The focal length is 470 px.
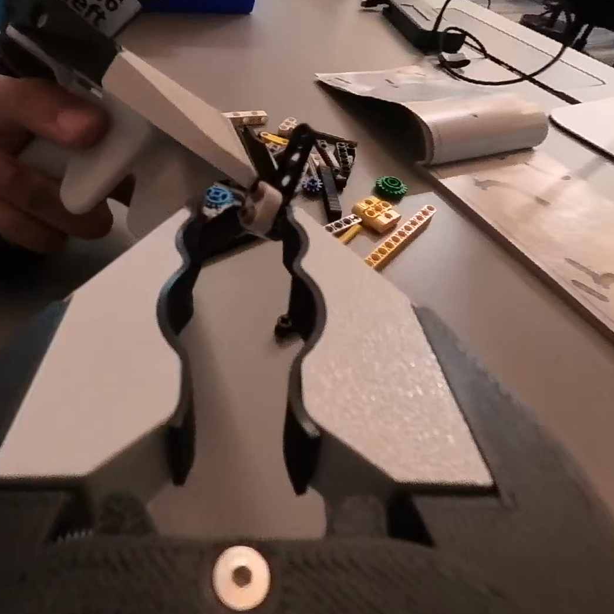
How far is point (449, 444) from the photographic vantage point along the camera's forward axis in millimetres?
74

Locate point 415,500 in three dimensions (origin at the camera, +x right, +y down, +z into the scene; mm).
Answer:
(13, 24, 68)

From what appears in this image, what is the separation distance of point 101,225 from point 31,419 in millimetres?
153

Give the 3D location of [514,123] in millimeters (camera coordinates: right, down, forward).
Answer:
(160, -150, 388)

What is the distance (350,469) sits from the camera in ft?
0.237

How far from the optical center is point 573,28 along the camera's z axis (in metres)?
2.297

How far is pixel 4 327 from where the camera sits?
20.1cm

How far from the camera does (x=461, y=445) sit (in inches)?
2.92

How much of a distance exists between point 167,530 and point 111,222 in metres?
0.128

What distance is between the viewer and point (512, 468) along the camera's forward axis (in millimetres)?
72

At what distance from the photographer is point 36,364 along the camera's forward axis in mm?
76

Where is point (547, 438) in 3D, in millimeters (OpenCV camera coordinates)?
(34, 18, 77)

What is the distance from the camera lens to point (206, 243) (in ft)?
0.533

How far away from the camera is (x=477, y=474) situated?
7.1cm
